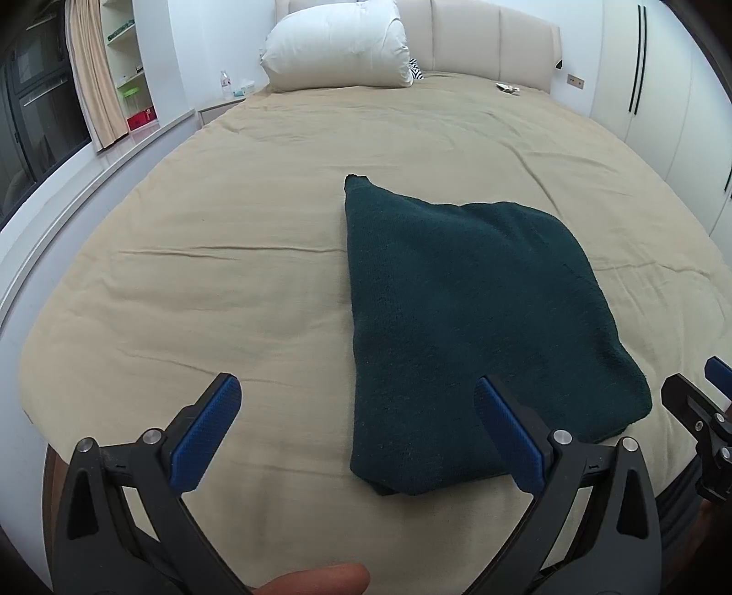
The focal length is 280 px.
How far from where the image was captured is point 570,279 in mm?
192

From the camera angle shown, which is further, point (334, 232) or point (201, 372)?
point (334, 232)

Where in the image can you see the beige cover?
(206, 284)

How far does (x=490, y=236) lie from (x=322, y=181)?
243 millimetres

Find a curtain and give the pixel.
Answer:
[93, 77]

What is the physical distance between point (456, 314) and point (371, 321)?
56 millimetres

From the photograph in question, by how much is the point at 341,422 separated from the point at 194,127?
6.305 ft

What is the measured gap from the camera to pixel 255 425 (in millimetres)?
168

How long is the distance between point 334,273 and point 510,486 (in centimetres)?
22.2

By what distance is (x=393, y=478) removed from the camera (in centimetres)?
12.2

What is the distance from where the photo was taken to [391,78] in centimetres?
87.7

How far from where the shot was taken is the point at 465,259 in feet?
0.664

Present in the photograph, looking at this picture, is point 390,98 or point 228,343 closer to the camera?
point 228,343

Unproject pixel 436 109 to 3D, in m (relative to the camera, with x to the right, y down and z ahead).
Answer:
(0.222, -0.535, 0.654)

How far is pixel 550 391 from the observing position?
5.65 inches

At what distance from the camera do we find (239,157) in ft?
1.519

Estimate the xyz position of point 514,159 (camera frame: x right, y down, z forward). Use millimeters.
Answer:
(300, -265, 438)

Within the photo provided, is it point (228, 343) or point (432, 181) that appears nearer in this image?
point (228, 343)

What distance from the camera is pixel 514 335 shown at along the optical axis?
167 millimetres
